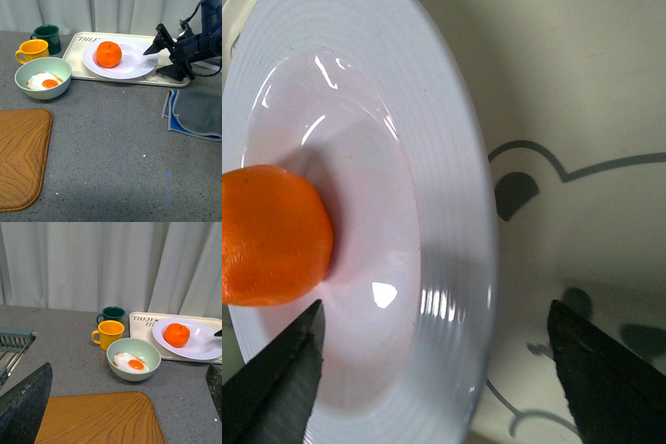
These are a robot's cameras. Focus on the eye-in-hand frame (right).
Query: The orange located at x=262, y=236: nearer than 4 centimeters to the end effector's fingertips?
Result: no
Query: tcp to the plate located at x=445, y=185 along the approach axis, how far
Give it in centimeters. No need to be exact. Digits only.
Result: 2
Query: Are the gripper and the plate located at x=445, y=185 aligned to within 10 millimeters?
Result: no
